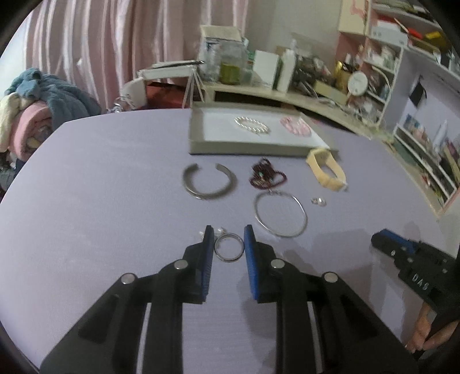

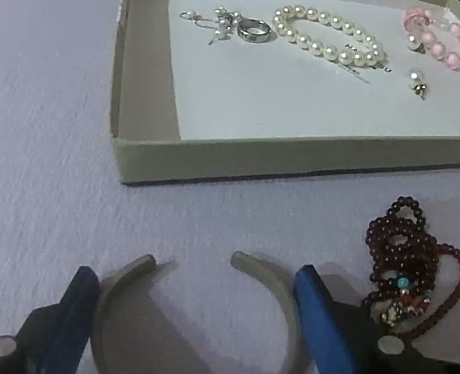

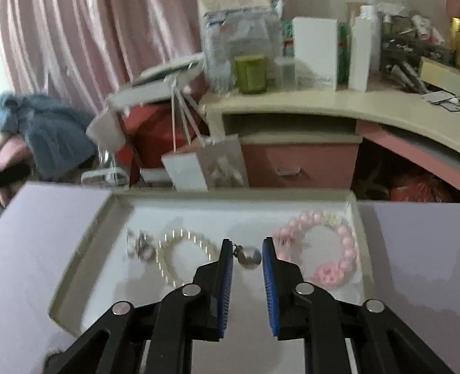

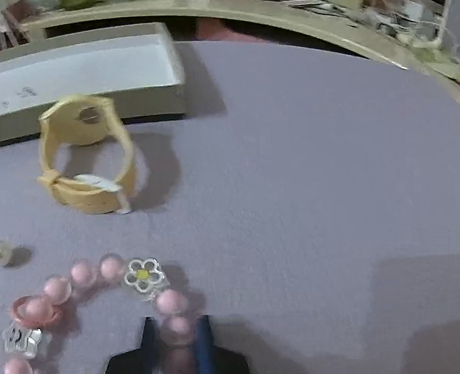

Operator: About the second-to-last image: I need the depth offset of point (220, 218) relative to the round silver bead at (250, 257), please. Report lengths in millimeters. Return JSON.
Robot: {"answer_mm": 133}
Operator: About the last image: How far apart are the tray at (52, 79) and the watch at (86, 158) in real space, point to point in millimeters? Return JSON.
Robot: {"answer_mm": 155}
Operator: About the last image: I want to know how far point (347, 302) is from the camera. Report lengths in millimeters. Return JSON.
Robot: {"answer_mm": 140}
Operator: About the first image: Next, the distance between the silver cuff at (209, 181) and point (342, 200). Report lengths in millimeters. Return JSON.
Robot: {"answer_mm": 214}
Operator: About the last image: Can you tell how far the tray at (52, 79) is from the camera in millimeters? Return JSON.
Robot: {"answer_mm": 283}
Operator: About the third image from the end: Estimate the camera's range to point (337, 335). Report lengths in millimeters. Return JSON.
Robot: {"answer_mm": 80}
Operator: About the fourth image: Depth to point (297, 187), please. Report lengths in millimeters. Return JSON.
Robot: {"answer_mm": 193}
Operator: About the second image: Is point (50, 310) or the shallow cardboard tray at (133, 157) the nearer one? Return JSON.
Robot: {"answer": "point (50, 310)"}
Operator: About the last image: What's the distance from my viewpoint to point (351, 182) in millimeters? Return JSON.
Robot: {"answer_mm": 205}
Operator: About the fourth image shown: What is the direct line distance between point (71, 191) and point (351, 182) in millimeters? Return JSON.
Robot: {"answer_mm": 168}
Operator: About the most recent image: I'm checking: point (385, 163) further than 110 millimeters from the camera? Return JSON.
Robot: {"answer": true}
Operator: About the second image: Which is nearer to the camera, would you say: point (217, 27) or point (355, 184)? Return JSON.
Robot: {"answer": "point (355, 184)"}
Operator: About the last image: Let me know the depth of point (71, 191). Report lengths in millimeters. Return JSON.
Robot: {"answer_mm": 147}
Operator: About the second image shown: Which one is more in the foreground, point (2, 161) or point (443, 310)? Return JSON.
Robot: {"answer": "point (443, 310)"}
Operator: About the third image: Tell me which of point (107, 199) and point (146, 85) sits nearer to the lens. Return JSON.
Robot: {"answer": "point (107, 199)"}
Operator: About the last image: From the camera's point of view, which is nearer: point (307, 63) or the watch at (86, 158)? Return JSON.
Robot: {"answer": "watch at (86, 158)"}
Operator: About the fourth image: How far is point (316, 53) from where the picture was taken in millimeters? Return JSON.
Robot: {"answer_mm": 399}
